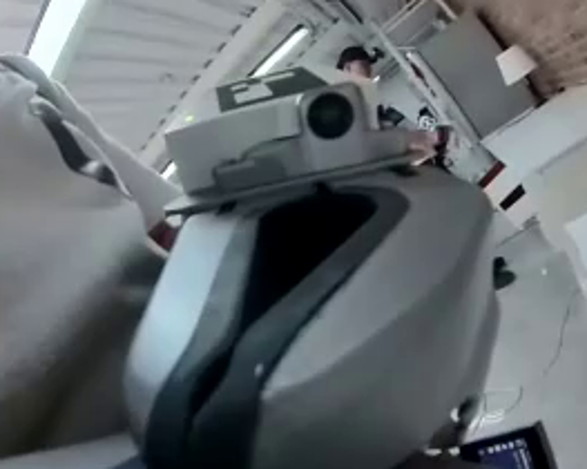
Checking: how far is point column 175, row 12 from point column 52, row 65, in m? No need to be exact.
The direct distance between point column 175, row 12 and point column 52, row 65 works out to 1.16 metres.
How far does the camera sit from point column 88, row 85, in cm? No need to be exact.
From the viewpoint of this photo, point column 88, row 85 is 231 centimetres away.
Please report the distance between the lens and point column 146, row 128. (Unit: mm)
The camera sees point column 146, row 128 at a depth of 3685 millimetres.
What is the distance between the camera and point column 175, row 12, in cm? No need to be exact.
Point column 175, row 12 sits 232 centimetres from the camera.
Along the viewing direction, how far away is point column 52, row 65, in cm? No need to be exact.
The range from the camera to point column 52, row 65 is 160 centimetres.
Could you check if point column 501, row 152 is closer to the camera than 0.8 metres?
no
